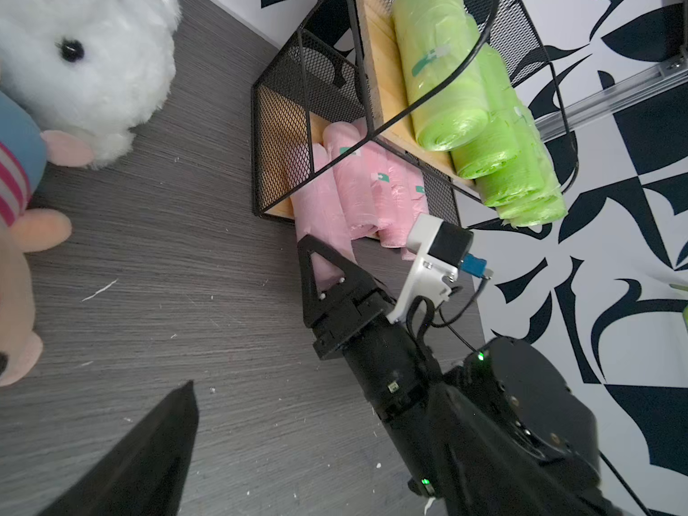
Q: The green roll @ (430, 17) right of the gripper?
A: Yep
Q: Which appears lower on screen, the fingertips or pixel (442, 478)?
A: Pixel (442, 478)
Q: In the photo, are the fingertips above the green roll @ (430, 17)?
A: Nope
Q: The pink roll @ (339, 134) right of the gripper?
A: Yep
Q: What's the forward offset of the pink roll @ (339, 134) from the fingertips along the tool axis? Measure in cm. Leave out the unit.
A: 32.3
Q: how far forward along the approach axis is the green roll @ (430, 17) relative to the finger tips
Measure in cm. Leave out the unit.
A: 22.4
